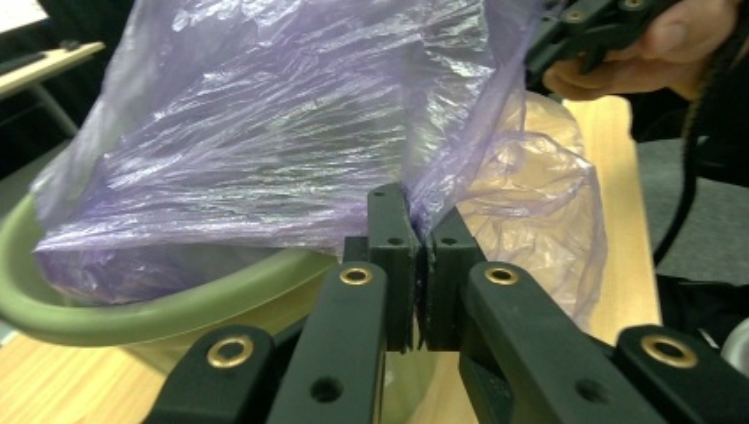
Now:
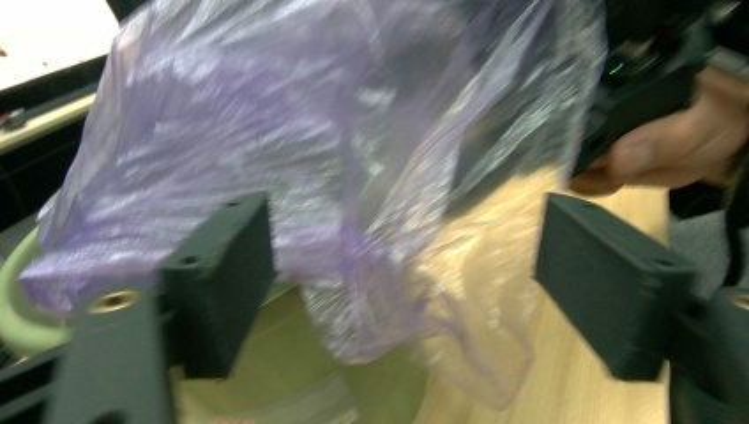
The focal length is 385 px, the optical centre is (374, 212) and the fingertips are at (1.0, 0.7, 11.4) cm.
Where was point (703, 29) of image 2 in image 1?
out of view
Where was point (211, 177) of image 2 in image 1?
[263, 139]
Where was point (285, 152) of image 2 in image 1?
[348, 112]
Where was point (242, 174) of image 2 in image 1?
[299, 135]
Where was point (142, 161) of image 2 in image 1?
[184, 117]
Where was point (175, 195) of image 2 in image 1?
[221, 158]
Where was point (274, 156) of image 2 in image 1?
[336, 116]
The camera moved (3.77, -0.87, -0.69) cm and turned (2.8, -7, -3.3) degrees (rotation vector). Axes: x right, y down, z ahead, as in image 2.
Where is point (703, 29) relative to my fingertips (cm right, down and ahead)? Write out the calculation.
Match in image 1: out of view, so can't triangulate
Estimated depth ≈ 15.6 cm
Right of the camera ≈ 13.5 cm
Down from the camera ≈ -7.5 cm
Offset = (right, down, depth) - fingertips = (13.5, -7.5, 15.6) - (1.0, 0.7, 11.4) = (12.5, -8.2, 4.2) cm
Would closing now pinch that exact spot? no
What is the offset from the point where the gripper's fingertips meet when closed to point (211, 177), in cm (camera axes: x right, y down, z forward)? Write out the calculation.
Match in image 1: (263, 139)
Lens distortion: small
Without the rotation = (263, 139) rotated by (-2.8, 7, 3.3) degrees = (317, 155)
Parallax in x = 317 - 211 = 106 px
Pixels from centre = 317 - 374 = -57 px
Depth = (focal length * move right - pixels from centre * move ahead) / parallax = (385 * 3.77 - (-57) * (-0.69)) / 106 = (1451.45 - 39.33) / 106 = 1412.12 / 106 = 13.3 cm
Right of the camera = (x - centre x) * depth / focal length = (211 - 374) * 13.3 / 385 = -5.6 cm
Down from the camera = (y - centre y) * depth / focal length = (177 - 212) * 13.3 / 385 = -1.2 cm
Offset = (right, down, depth) - fingertips = (-5.6, -1.2, 13.3) - (1.0, 0.7, 11.4) = (-6.6, -1.9, 1.9) cm
Would closing now pinch that exact spot? no
